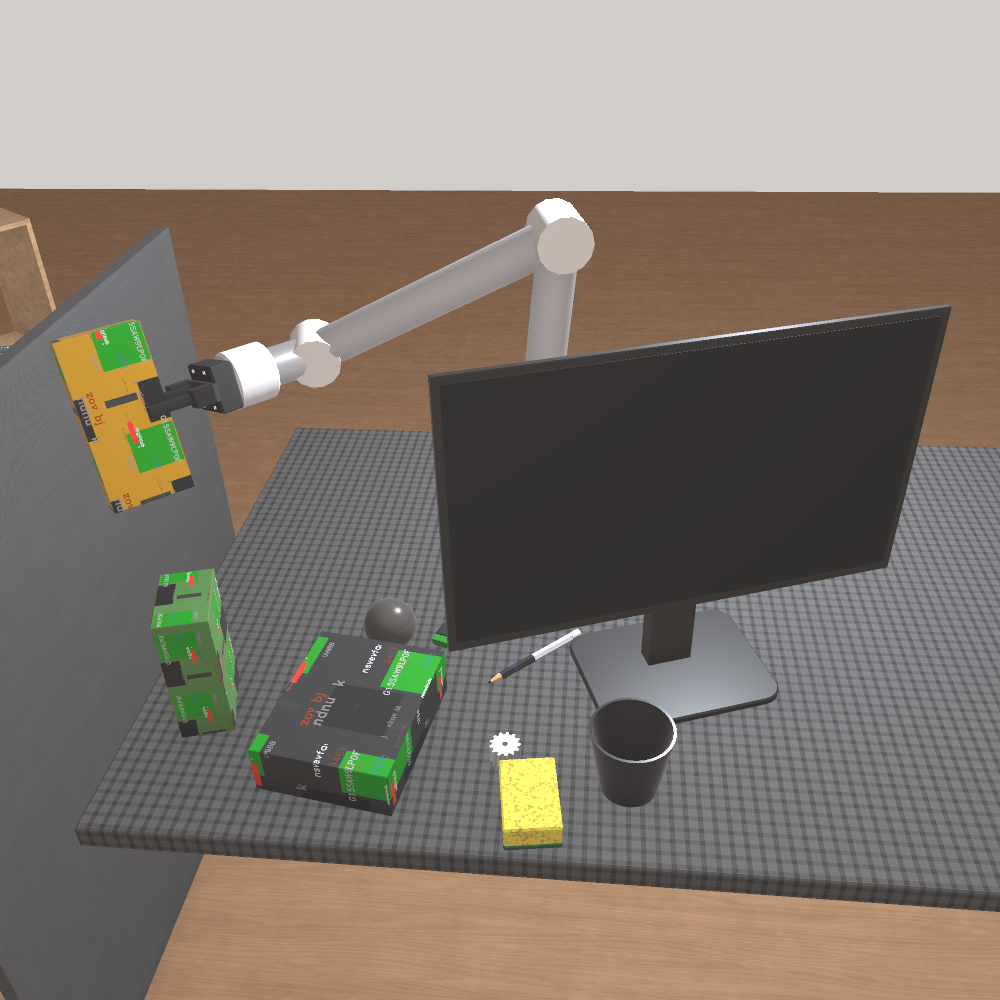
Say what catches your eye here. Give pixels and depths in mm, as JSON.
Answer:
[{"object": "cup", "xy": [632, 741], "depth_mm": 1064}]

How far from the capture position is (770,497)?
3.540ft

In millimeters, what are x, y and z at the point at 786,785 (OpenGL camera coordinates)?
(309, -308, -1046)

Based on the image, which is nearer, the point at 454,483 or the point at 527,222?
the point at 454,483

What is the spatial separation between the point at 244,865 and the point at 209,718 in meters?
0.790

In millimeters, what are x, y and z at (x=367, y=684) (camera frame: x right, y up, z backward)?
(-150, -210, -1104)

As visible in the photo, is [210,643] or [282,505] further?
[282,505]

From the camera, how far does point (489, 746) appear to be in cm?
107.2

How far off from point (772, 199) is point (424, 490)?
4.082m

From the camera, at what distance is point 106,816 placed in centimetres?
103.5

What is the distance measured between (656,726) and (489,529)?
279 millimetres

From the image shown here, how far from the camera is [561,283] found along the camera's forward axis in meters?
1.098

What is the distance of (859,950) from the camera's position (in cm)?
160.8

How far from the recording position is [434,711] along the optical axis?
1137 mm

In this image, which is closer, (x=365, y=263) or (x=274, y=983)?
(x=274, y=983)

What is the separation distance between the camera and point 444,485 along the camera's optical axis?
3.157 feet

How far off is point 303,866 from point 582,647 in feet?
2.832

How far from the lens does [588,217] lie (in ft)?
15.880
